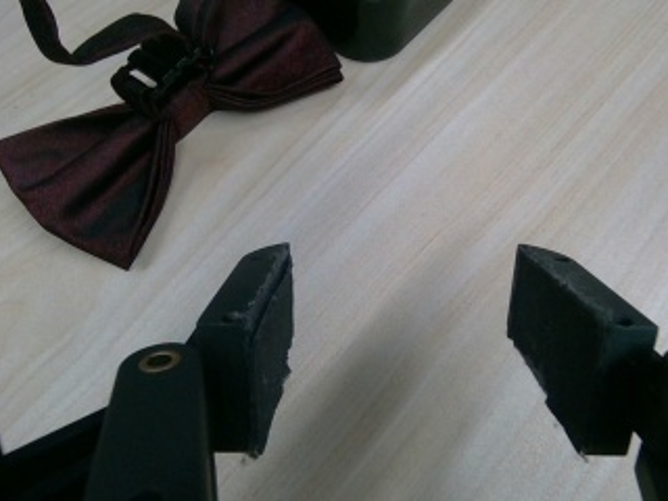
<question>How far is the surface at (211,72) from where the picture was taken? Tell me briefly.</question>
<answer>It's 164 millimeters away.</answer>
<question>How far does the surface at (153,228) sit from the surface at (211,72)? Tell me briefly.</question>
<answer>approx 59 millimeters</answer>
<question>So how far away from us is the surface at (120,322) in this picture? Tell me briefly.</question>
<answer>Maybe 150 millimeters.</answer>
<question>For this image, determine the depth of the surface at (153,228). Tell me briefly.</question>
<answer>I'd say 161 millimeters.</answer>
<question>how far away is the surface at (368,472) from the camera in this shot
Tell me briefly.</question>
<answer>Estimated at 131 millimeters.</answer>
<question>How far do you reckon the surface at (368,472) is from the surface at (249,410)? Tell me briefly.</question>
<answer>~73 millimeters</answer>
